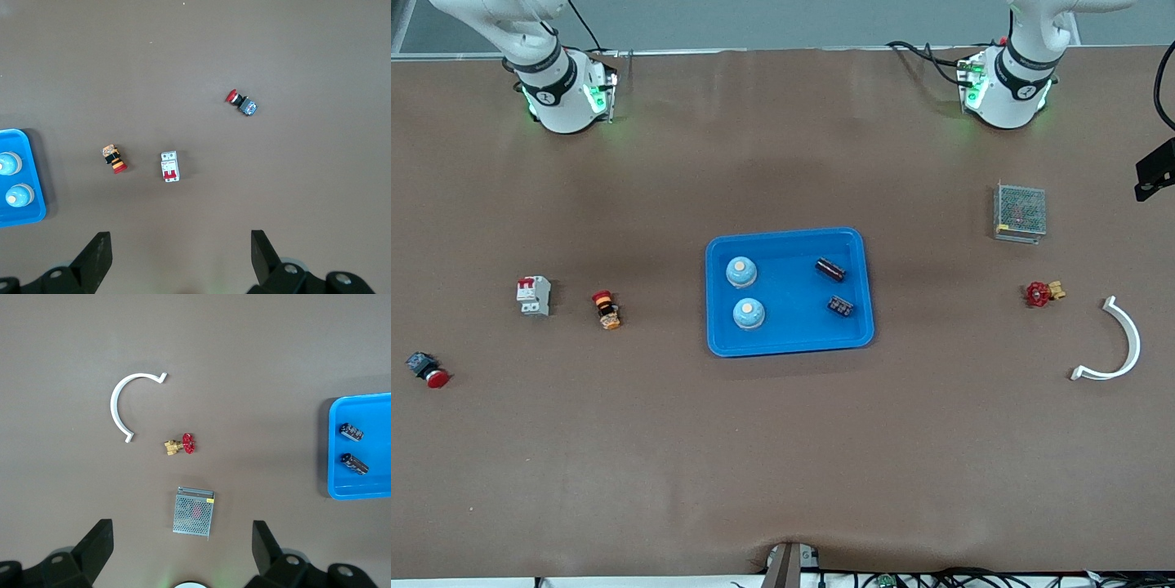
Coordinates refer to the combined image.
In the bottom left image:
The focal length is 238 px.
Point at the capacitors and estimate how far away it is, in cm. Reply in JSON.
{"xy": [352, 431], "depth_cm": 56.8}
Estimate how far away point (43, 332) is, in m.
0.580
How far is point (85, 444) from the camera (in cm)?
63.4
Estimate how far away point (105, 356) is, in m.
0.586
